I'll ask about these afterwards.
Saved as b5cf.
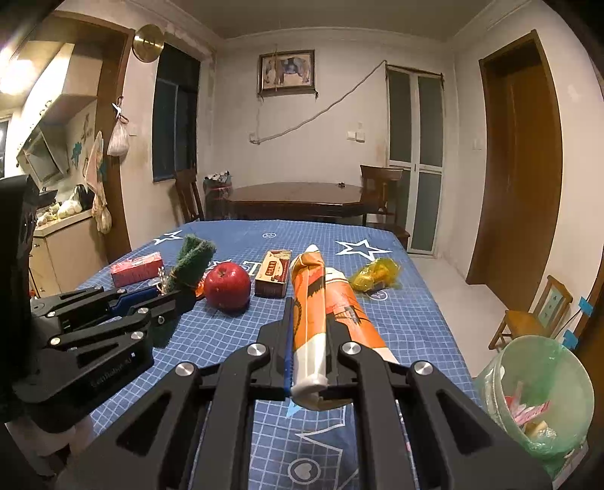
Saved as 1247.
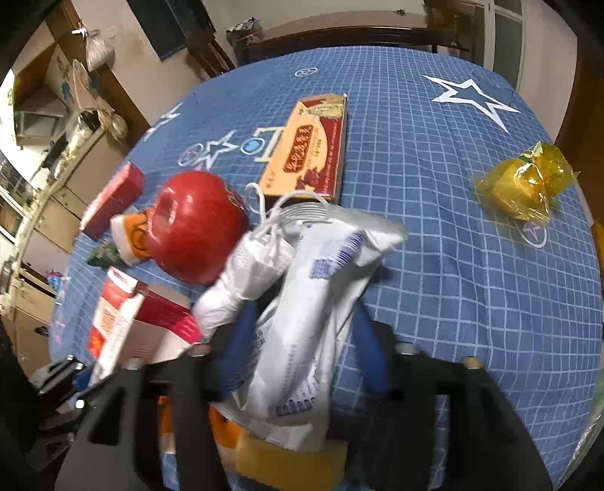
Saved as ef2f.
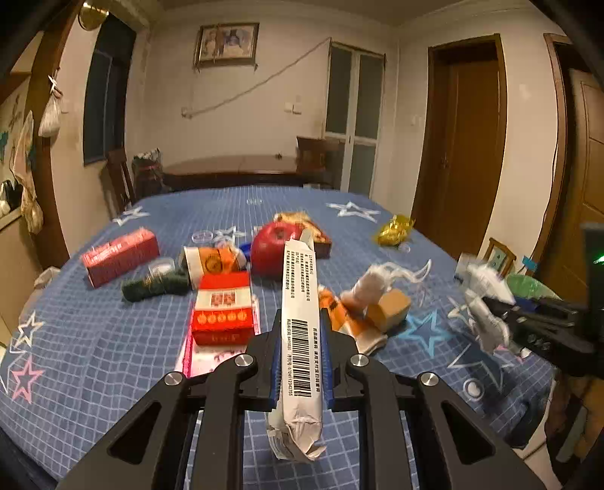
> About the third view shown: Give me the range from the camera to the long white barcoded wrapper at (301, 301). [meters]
That's 0.114m.
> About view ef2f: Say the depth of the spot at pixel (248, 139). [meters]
Depth: 1.941m.
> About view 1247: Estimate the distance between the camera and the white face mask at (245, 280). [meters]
That's 0.107m.
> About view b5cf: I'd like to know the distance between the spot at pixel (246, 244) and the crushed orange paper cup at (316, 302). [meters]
Somewhere around 0.541m.
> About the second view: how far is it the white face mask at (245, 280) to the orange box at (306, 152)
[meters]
They're about 0.096m apart.
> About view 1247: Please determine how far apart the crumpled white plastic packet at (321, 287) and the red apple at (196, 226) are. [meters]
Roughly 0.071m.
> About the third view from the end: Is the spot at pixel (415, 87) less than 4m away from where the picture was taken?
yes
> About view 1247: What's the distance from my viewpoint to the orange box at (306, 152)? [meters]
0.150m, roughly.
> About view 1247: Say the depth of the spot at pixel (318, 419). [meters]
I'd say 0.085m.
